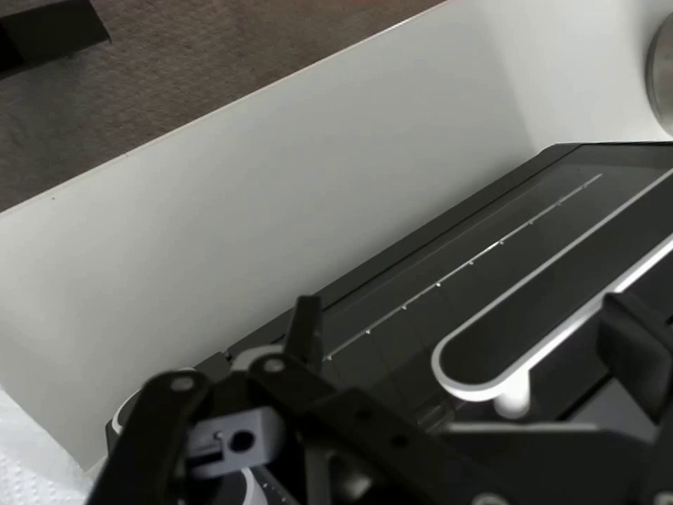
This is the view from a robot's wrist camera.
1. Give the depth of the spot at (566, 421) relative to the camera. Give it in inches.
Approximately 6.6in.
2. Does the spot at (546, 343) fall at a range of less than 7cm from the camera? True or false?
False.
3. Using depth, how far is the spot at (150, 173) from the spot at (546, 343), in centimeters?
That's roughly 23.8cm.
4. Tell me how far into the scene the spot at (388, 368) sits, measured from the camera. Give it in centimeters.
Close to 23.8cm.
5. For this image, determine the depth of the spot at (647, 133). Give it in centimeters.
The camera is 46.1cm from the spot at (647, 133).
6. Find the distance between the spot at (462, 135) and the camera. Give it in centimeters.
Maybe 38.3cm.
